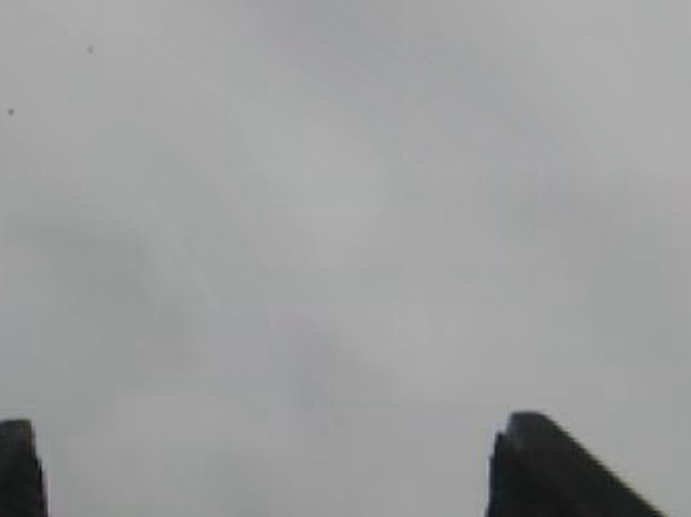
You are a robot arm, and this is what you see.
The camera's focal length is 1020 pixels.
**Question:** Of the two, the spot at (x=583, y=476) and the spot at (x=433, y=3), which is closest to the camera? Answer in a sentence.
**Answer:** Between the spot at (x=583, y=476) and the spot at (x=433, y=3), the one closer to the camera is the spot at (x=583, y=476).

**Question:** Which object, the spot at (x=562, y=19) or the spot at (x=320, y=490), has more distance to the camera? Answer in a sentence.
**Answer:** Between the spot at (x=320, y=490) and the spot at (x=562, y=19), the one that lies farther from the camera is the spot at (x=320, y=490).

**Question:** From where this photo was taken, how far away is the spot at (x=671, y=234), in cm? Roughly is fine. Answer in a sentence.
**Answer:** Relative to the camera, the spot at (x=671, y=234) sits at a depth of 26 cm.

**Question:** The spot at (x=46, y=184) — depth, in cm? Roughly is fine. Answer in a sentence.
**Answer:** The distance from the camera to the spot at (x=46, y=184) is 24 cm.

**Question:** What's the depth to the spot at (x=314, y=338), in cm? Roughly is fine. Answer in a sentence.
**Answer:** Along the camera's viewing axis, the spot at (x=314, y=338) is 26 cm out.

